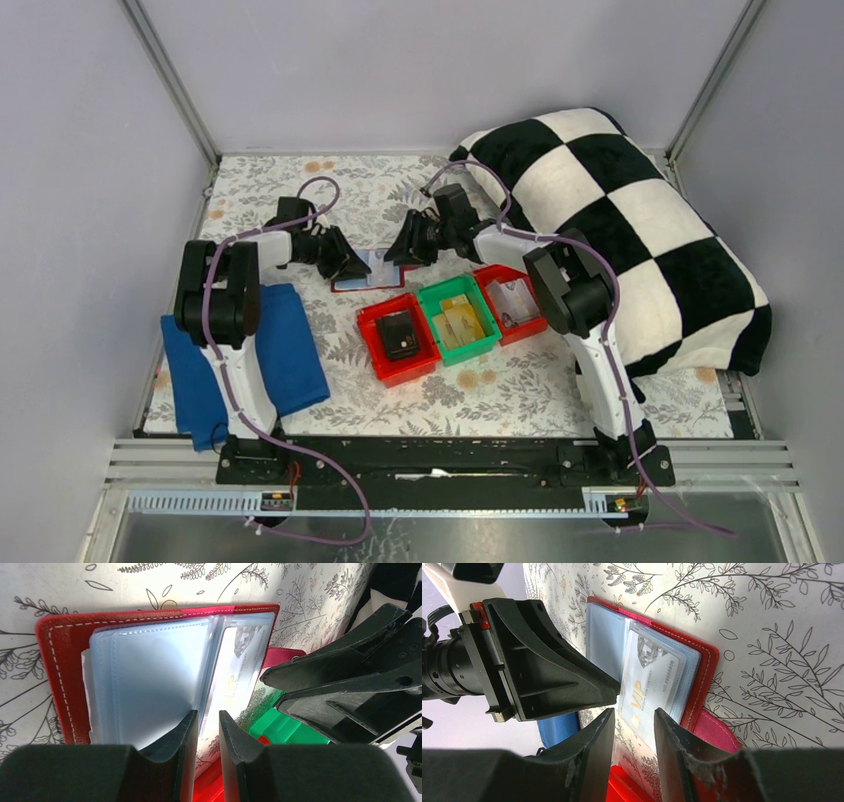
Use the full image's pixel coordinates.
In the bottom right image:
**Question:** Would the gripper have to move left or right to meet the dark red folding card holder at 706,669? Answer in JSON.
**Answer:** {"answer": "right"}

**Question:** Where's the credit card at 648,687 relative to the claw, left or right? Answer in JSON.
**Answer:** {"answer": "right"}

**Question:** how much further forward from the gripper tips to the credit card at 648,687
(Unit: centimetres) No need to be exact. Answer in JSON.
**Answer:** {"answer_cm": 2}

